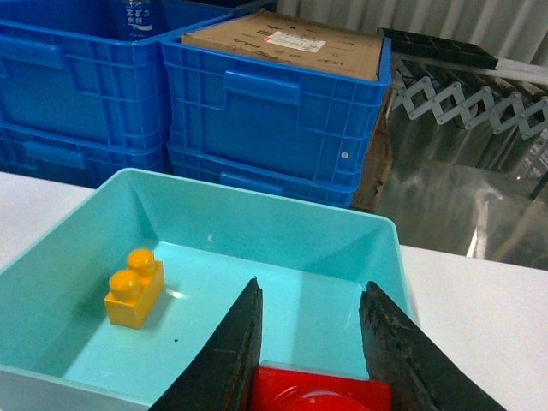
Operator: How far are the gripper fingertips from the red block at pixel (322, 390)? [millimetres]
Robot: I'd put it at 34mm.
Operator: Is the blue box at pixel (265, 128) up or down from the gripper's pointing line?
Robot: In the end effector's frame, the vertical direction toward the blue box at pixel (265, 128) is down.
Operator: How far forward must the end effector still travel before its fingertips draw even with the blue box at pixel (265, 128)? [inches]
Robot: 16.3in ahead.
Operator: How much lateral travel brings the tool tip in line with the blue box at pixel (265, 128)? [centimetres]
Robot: Roughly 3.4cm left for the blue box at pixel (265, 128).
